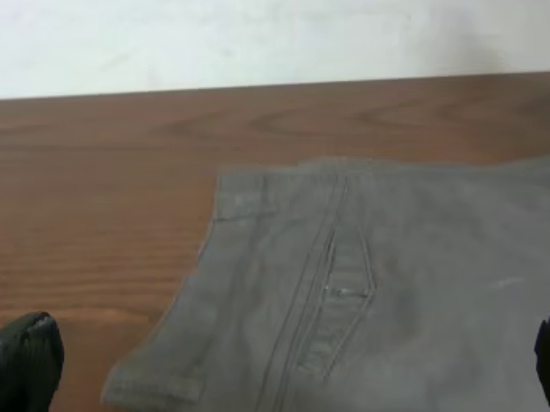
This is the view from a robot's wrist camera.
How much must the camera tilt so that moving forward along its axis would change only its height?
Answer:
53 degrees
